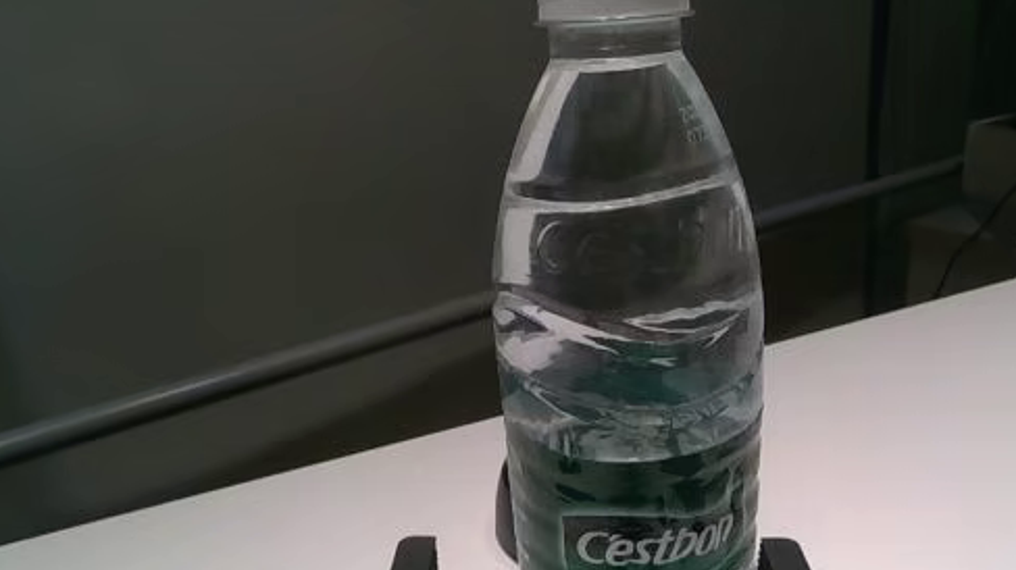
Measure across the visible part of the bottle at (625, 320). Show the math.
True span ≈ 5.7 cm
Edges: (494, 320), (760, 320)
Span in pixels = 760 - 494 = 266 px
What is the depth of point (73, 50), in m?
0.612
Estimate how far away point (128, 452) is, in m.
0.721
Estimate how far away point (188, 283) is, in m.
0.708
